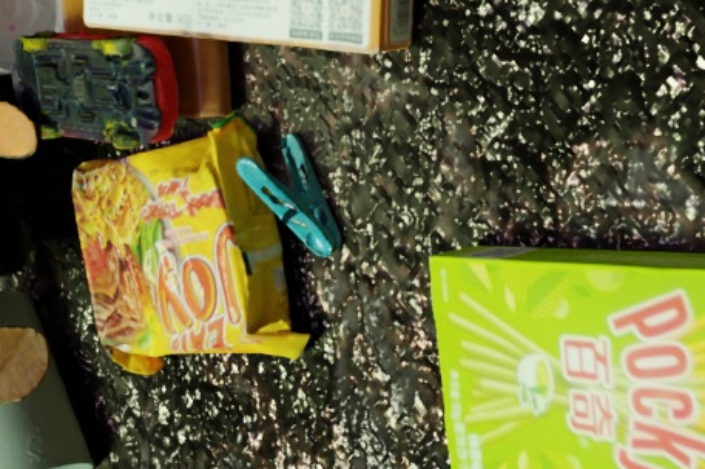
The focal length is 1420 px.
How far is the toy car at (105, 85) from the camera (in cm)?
63.8
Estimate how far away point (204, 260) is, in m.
0.62
